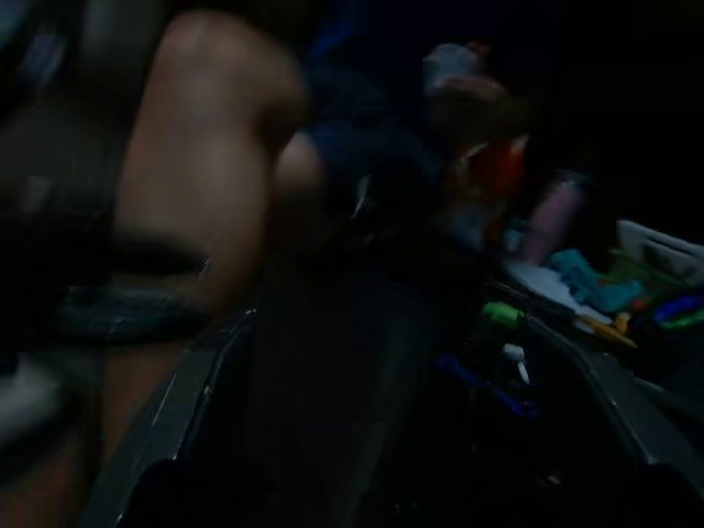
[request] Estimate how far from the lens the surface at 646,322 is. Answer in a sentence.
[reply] From the viewpoint of this photo, the surface at 646,322 is 60.8 cm away.
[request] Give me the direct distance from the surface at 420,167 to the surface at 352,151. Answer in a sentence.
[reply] Going straight from the surface at 420,167 to the surface at 352,151 covers 12.0 cm.
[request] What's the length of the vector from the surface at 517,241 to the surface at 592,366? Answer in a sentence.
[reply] The Euclidean distance from the surface at 517,241 to the surface at 592,366 measures 98.7 cm.
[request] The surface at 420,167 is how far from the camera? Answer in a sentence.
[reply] From the viewpoint of this photo, the surface at 420,167 is 66.3 cm away.
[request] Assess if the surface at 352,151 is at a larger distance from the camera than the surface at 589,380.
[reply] yes
